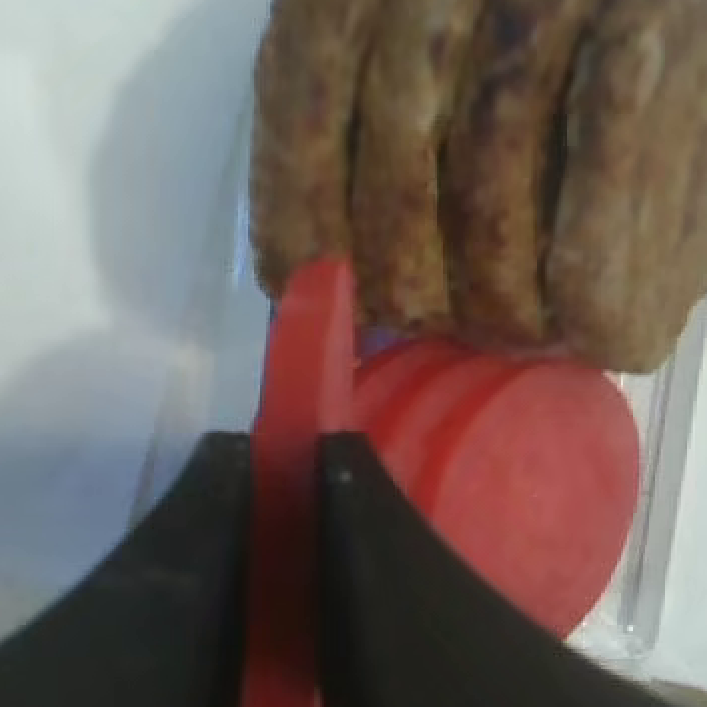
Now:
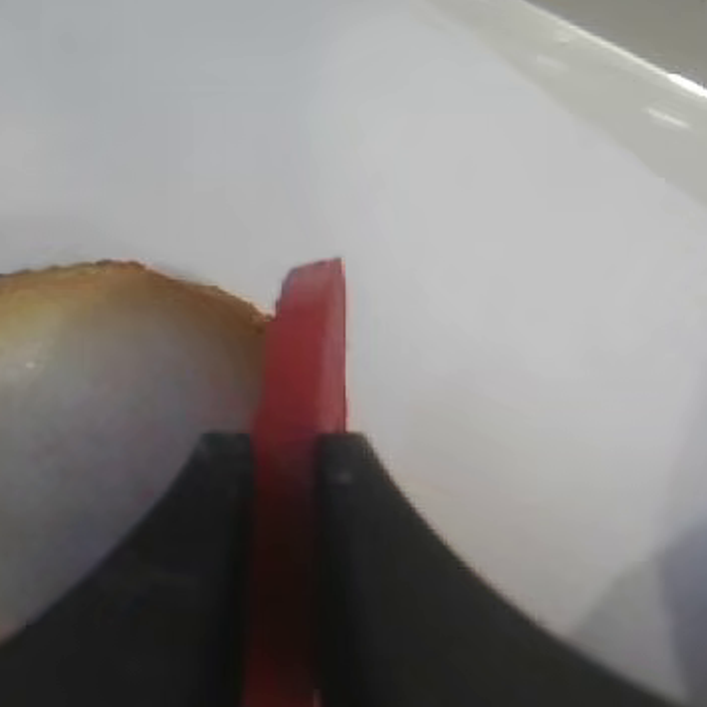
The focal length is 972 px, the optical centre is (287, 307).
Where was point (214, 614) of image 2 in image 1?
on the gripper
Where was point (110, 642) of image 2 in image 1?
on the gripper
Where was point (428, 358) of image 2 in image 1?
out of view
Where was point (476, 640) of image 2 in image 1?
on the gripper
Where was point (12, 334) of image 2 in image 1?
out of view
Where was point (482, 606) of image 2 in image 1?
on the gripper
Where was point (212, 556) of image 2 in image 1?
on the gripper
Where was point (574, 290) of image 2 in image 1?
out of view
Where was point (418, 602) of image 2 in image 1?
on the gripper
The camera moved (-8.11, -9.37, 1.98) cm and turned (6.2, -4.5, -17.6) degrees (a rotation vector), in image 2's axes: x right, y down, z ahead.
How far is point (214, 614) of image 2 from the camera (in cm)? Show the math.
In image 1: it moves with the camera, so can't triangulate
Estimated depth: about 7.8 cm
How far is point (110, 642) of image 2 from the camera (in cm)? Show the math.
In image 1: it moves with the camera, so can't triangulate
Estimated depth: about 7.1 cm
